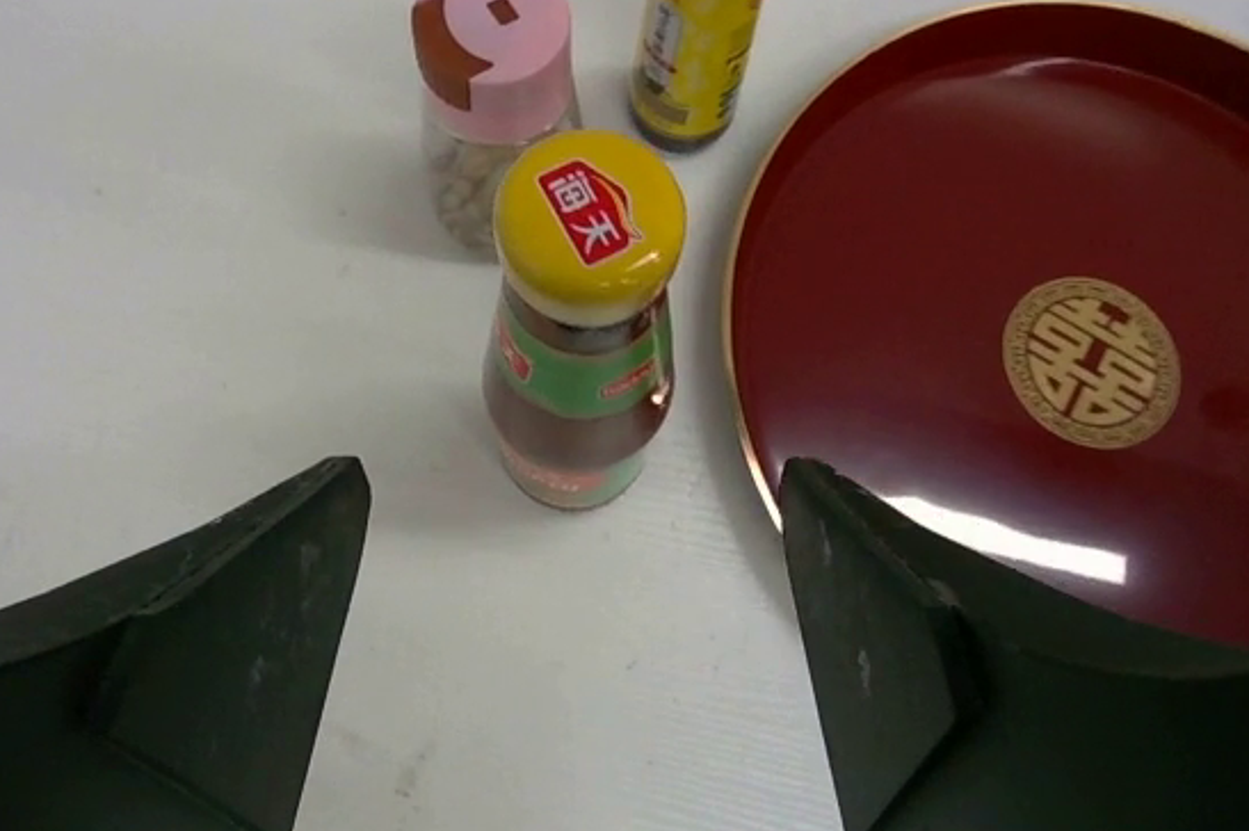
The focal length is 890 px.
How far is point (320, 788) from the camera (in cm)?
29.7
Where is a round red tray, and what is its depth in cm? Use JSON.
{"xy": [1037, 275], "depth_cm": 35.7}
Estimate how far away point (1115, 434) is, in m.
0.34
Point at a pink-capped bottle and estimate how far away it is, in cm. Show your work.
Pixel: (489, 14)
Edge pixels: (424, 111), (576, 97)
Apparent span = sqrt((576 - 424)^2 + (111 - 97)^2) = 153 px
True span: about 4.8 cm
Depth = focal length * true span / apparent span = 890 * 4.8 / 153 = 27.9 cm
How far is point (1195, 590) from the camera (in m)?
0.32
